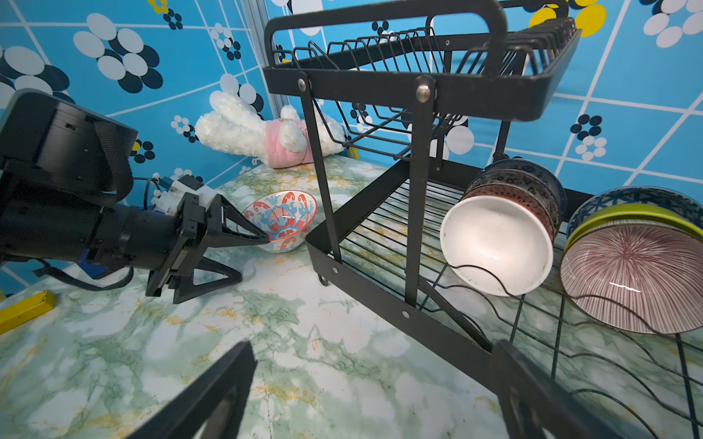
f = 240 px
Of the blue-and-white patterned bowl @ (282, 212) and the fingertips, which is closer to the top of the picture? The blue-and-white patterned bowl @ (282, 212).
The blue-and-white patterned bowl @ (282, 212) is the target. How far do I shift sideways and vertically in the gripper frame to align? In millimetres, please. Left by 151 millimetres, down by 103 millimetres.
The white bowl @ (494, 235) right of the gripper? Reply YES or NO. YES.
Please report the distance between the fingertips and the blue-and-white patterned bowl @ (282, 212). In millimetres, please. 376 millimetres.
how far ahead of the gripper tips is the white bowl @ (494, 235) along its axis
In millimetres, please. 205 millimetres.
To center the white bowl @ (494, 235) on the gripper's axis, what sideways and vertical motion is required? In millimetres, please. Right by 160 millimetres, down by 71 millimetres.
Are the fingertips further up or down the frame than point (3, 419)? Up.
